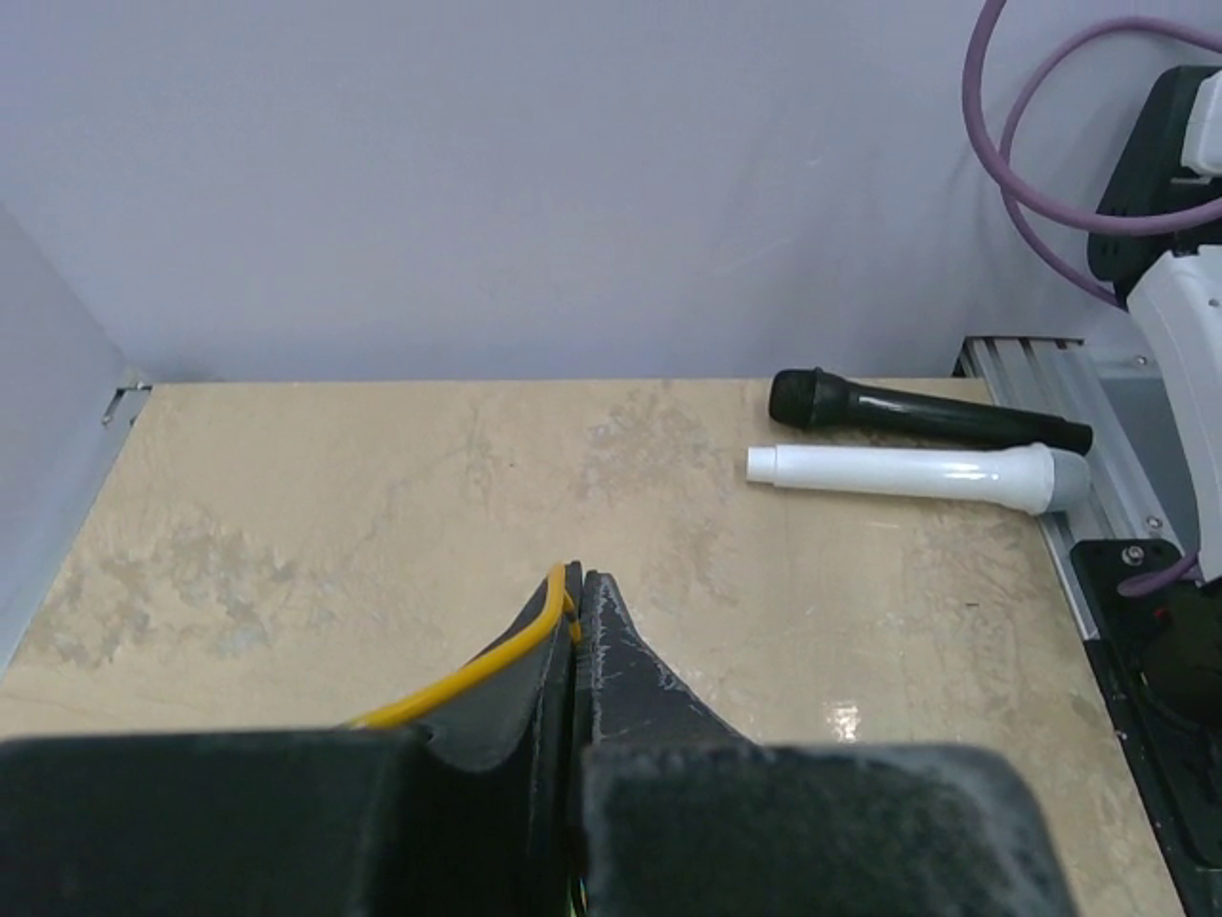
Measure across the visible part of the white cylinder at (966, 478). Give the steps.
Real size: about 23.1 cm
Edges: (747, 478), (1089, 478)
Size in the image = 1089 - 747 = 342 px
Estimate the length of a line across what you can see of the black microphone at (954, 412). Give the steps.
Real size: about 23.1 cm
Edges: (769, 395), (1085, 425)
Size in the image = sqrt((1085 - 769)^2 + (425 - 395)^2) = 317 px
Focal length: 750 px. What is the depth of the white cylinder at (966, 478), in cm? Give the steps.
Depth = focal length * real size / size in the image = 750 * 23.1 / 342 = 50.7 cm
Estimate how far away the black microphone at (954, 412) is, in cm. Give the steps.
Depth = focal length * real size / size in the image = 750 * 23.1 / 317 = 54.7 cm
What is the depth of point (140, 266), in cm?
57.6
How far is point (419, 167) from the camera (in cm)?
50.9
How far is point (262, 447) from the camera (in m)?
0.588
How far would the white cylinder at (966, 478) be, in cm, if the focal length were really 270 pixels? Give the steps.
Depth = focal length * real size / size in the image = 270 * 23.1 / 342 = 18.2 cm
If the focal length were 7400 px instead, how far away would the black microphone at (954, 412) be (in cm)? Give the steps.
Depth = focal length * real size / size in the image = 7400 * 23.1 / 317 = 539.2 cm
